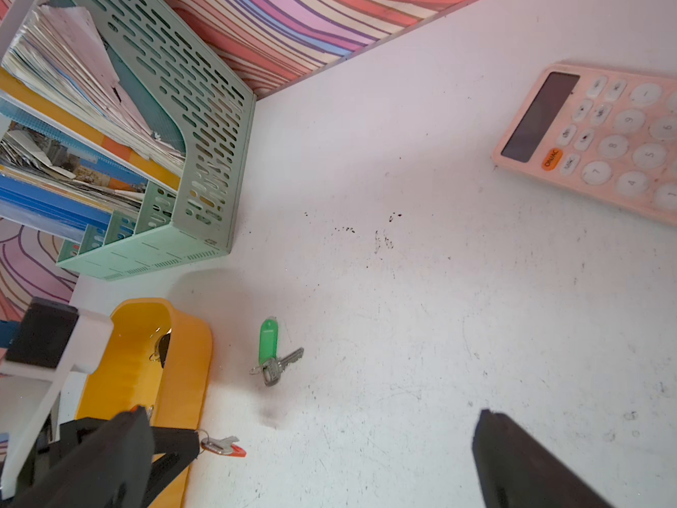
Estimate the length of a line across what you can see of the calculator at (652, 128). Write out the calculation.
Real size ≈ 8.9 cm
Edges: (630, 209), (667, 77)
Apparent size = √((667 − 630)² + (209 − 77)²) = 137 px
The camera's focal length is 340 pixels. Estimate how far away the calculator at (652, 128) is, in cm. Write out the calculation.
Distance from the camera = focal length × real size / apparent size = 340 × 8.9 / 137 = 22.1 cm
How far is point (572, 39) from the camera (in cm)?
28.9
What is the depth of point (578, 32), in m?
0.288
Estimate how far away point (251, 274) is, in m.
0.421
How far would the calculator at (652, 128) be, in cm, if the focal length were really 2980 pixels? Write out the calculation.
Distance from the camera = focal length × real size / apparent size = 2980 × 8.9 / 137 = 193.6 cm
